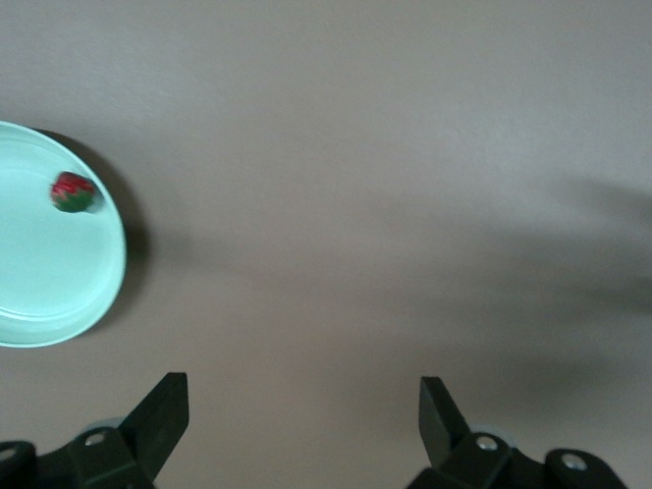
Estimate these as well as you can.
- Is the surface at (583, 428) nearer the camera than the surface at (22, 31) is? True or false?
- False.
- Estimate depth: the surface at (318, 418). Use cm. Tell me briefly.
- 41.7 cm.
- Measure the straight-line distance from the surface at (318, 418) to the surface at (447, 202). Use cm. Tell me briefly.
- ~25.9 cm
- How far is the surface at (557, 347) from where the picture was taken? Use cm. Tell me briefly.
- The camera is 41.0 cm from the surface at (557, 347).
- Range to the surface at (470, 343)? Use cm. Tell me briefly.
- 40.4 cm or so.
